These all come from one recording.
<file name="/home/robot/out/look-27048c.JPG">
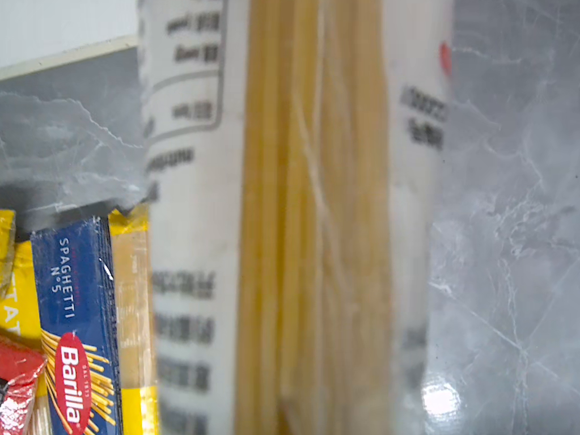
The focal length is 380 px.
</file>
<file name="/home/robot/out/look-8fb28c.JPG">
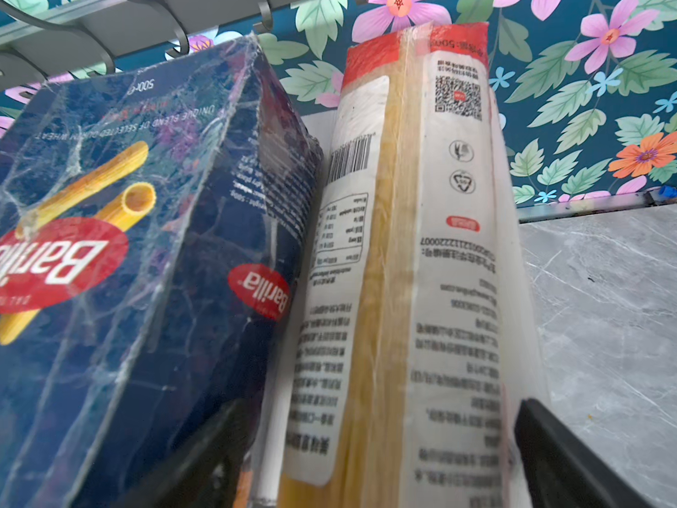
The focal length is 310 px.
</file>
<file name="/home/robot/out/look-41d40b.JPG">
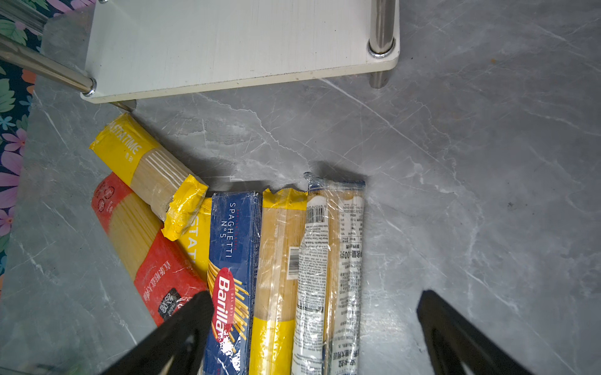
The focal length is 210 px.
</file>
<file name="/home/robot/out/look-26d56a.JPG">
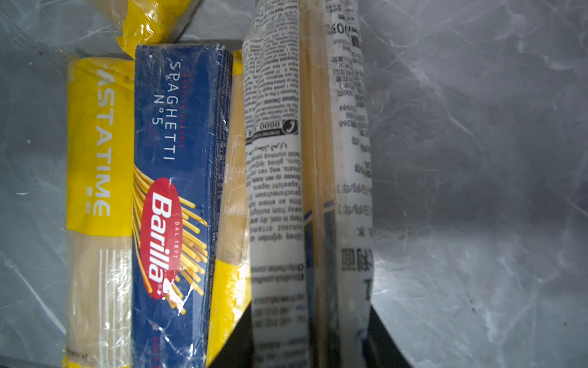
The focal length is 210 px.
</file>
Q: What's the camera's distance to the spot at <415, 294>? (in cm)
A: 16.8
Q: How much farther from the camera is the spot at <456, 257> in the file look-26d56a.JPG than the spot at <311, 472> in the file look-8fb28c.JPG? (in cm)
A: 6.9
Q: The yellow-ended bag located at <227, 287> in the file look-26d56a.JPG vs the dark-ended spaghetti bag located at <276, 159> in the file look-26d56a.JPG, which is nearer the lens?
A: dark-ended spaghetti bag
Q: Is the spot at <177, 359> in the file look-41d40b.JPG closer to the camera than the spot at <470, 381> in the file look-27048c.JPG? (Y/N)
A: Y
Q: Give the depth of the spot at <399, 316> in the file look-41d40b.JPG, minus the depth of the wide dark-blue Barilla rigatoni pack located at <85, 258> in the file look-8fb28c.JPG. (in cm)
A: 14.1
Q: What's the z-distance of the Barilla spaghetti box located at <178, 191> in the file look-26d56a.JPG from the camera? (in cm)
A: 15.0
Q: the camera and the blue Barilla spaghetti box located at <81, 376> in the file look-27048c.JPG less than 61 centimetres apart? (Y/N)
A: Y
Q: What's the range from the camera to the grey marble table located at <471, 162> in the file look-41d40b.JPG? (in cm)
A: 26.1
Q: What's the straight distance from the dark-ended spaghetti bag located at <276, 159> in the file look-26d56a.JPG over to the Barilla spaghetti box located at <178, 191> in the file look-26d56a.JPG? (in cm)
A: 10.9
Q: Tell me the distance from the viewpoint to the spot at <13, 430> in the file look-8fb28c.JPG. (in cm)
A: 9.6
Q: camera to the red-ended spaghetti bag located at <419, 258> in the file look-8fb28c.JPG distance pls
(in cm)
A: 10.4
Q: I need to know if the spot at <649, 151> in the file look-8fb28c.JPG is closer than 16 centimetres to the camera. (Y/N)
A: N
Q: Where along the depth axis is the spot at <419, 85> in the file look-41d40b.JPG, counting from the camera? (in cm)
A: 28.8
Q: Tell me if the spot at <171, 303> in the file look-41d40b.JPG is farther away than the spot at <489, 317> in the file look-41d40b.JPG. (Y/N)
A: Y
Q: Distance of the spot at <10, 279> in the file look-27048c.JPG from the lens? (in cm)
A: 37.0
